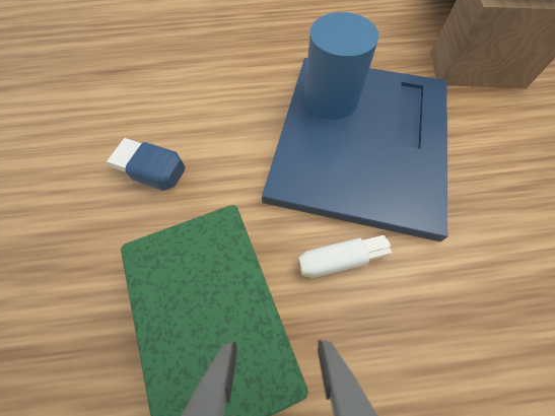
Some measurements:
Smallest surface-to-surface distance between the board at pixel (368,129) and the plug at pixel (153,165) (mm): 60
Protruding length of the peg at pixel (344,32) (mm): 54
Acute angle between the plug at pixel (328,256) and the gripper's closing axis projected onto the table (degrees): 13
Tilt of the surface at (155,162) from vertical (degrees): 90
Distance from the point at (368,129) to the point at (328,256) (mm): 104
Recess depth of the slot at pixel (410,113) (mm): 4
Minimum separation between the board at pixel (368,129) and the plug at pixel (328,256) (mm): 8
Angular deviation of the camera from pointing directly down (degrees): 25
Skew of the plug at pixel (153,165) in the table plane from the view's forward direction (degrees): 68
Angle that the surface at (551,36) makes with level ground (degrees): 90
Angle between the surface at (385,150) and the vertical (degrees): 90
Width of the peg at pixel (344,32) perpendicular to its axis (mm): 43
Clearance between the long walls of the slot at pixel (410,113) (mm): 17
